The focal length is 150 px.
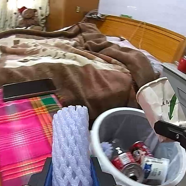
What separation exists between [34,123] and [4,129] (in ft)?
0.22

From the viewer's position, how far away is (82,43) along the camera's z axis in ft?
4.26

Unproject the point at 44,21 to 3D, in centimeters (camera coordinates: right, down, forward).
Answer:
(-80.2, -134.4, 230.0)

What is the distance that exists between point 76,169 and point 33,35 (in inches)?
61.15

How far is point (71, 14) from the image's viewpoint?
1.83 metres

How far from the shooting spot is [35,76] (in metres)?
0.57

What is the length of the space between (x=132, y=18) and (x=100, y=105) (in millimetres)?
1297

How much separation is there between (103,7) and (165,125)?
2.16 meters

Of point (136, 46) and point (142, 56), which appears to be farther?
point (136, 46)

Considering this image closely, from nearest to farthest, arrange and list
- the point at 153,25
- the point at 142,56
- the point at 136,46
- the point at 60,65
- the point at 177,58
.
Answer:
the point at 60,65
the point at 142,56
the point at 177,58
the point at 153,25
the point at 136,46

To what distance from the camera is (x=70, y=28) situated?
1.59m

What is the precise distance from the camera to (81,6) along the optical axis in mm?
1837

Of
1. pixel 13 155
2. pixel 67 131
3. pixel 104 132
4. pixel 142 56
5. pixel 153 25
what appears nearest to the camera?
pixel 67 131

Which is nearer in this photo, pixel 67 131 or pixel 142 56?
pixel 67 131

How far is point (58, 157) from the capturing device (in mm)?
96

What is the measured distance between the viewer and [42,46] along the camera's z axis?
1070mm

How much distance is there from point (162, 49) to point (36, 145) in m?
1.30

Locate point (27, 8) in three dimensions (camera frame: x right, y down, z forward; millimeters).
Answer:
(-1041, -1557, 2042)

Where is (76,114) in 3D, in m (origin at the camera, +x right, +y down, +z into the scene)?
(-0.015, 0.019, 0.126)

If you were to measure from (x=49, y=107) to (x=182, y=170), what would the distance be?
34.2 cm

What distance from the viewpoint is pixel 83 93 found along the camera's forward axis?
0.67m

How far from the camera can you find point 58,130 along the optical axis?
0.373ft

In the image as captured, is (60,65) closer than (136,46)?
Yes
